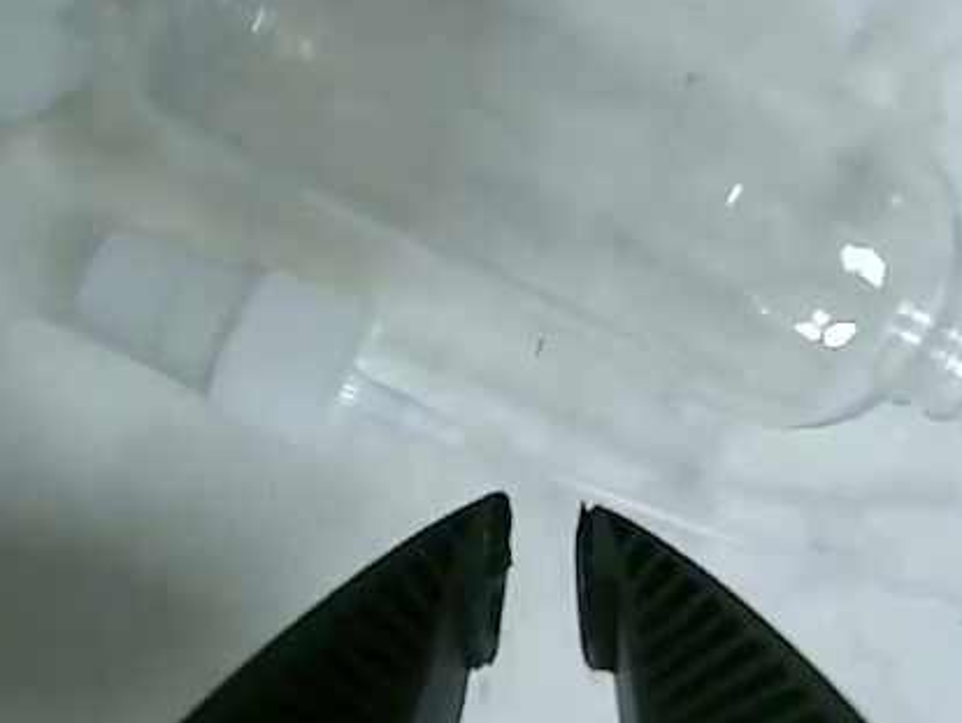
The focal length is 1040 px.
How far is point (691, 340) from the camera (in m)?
0.17
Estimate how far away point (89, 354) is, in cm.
16.5
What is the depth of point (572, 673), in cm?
18.8
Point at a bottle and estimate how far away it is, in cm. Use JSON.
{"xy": [361, 36], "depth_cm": 15.3}
